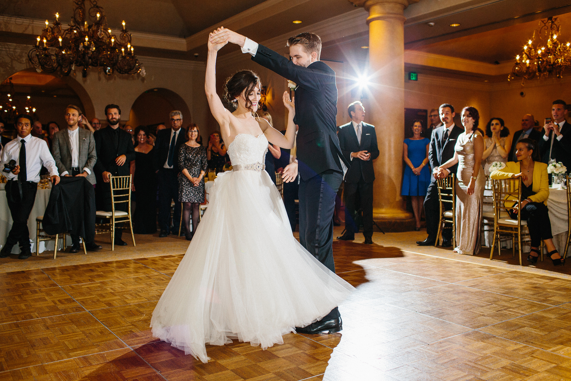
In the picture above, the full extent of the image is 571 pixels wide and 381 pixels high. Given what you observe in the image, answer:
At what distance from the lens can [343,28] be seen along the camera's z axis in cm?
809

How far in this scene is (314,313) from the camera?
256 cm

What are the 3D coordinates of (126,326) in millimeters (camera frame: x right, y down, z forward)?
(-949, 815, 2826)

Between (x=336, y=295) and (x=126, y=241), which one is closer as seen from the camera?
(x=336, y=295)

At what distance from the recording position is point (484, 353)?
7.80 feet

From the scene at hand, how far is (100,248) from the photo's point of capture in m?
5.60

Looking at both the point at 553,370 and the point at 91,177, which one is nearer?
the point at 553,370

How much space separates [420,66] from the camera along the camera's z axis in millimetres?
11586

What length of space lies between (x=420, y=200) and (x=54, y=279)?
550 centimetres

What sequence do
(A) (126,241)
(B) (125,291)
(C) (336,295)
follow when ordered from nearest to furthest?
(C) (336,295) < (B) (125,291) < (A) (126,241)

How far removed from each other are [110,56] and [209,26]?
297 cm

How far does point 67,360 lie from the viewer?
91.4 inches

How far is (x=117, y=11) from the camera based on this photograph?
945 cm

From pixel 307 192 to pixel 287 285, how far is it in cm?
53

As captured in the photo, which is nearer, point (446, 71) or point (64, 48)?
point (64, 48)

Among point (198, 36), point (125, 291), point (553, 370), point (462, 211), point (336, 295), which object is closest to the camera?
point (553, 370)

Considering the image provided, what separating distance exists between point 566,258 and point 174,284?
448cm

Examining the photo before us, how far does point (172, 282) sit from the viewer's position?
261 centimetres

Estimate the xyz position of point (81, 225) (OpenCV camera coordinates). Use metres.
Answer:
(-2.25, 0.38, 5.21)

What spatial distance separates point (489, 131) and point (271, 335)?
5.60 metres

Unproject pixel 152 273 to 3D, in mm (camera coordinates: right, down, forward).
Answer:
(-1216, 756, 4312)

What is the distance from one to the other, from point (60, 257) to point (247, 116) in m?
3.43

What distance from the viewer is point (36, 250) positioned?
524 cm
